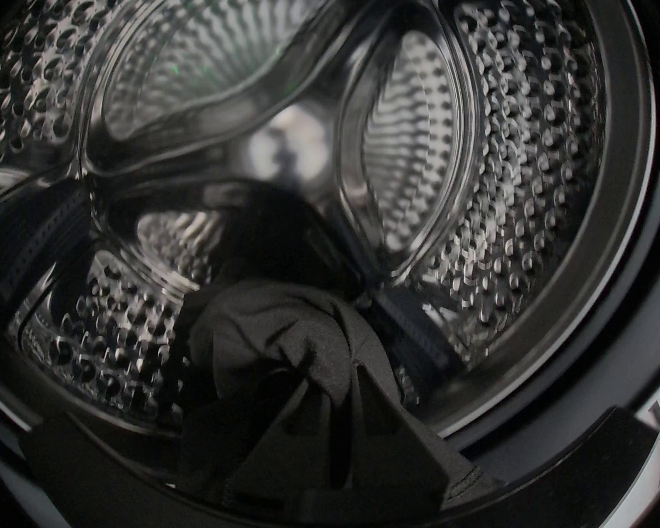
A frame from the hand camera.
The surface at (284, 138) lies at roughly 16.1 centimetres from the camera.
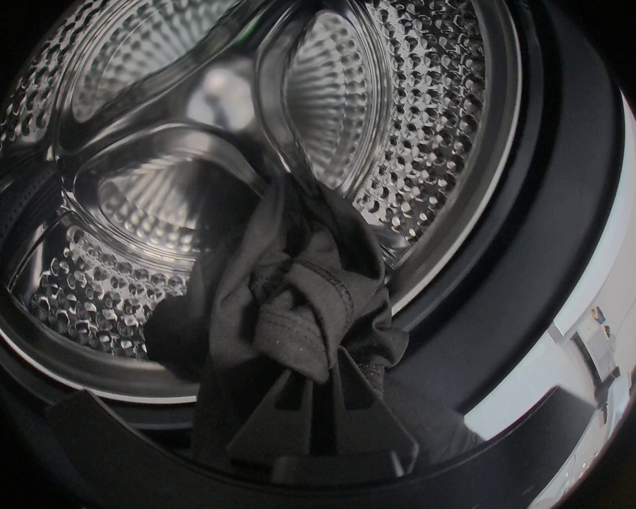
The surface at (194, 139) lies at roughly 14.7 centimetres from the camera.
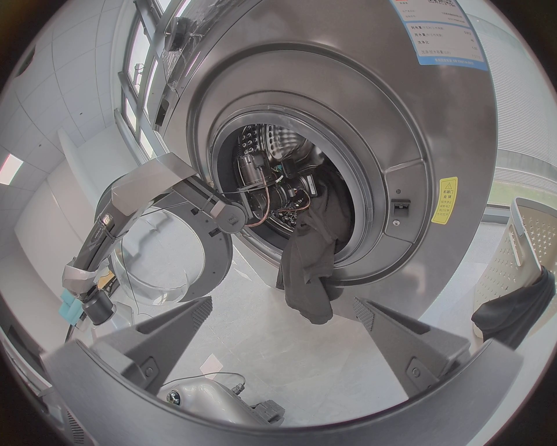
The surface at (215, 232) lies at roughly 39.3 centimetres from the camera.
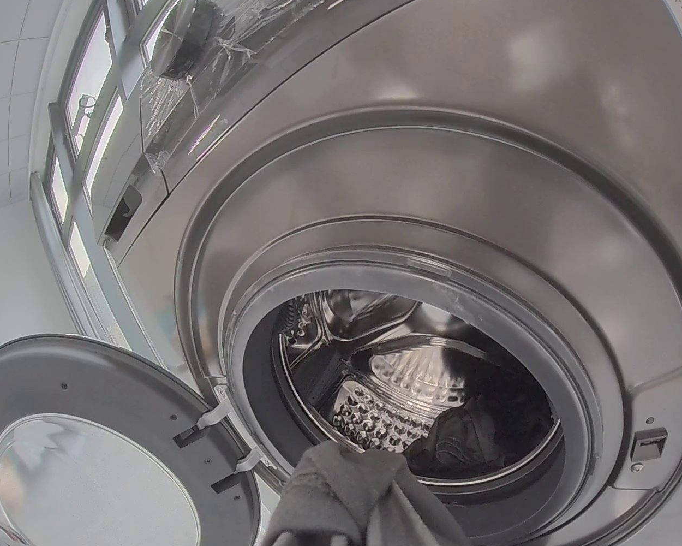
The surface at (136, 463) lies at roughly 23.1 centimetres from the camera.
